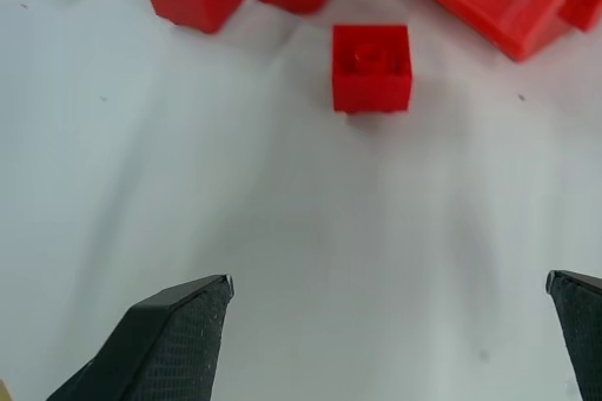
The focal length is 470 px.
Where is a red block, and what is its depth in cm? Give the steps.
Location: (372, 74)
Edges: (372, 26), (372, 111)
Apparent size = 111 - 26 = 85 px
Physical size ≈ 3.3 cm
Distance = focal length × physical size / apparent size = 470 × 3.3 / 85 = 18.2 cm
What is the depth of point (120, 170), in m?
0.189
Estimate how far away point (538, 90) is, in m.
0.208
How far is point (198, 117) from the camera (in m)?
0.201
